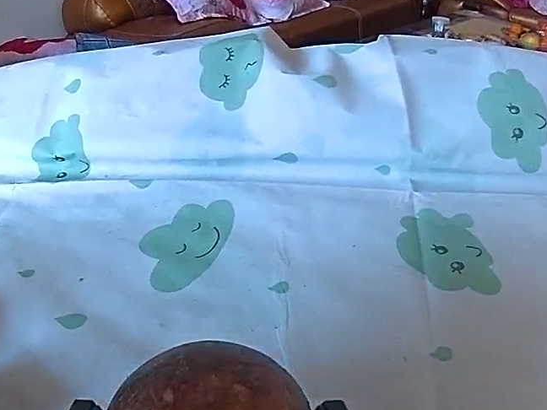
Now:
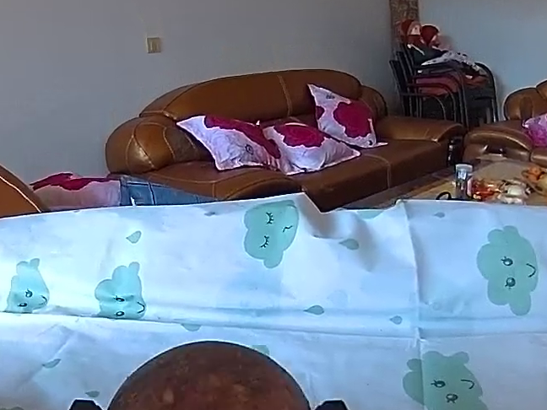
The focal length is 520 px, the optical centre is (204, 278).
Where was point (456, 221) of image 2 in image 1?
[450, 59]
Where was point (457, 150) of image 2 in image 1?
[431, 5]
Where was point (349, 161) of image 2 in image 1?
[318, 12]
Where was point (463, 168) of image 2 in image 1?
[439, 20]
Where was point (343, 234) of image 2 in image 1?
[318, 70]
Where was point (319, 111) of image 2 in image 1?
out of view
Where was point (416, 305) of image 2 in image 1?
[407, 153]
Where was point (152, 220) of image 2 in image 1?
[93, 65]
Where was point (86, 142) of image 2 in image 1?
[42, 6]
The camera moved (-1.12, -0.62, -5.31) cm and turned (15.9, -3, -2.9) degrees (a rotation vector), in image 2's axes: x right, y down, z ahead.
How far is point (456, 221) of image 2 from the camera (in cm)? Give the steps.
In image 1: (450, 59)
Lens distortion: too large to triangulate
Depth ~ 34.2 cm
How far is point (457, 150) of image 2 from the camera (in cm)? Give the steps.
In image 1: (431, 5)
Lens distortion: too large to triangulate
Depth ~ 298.7 cm
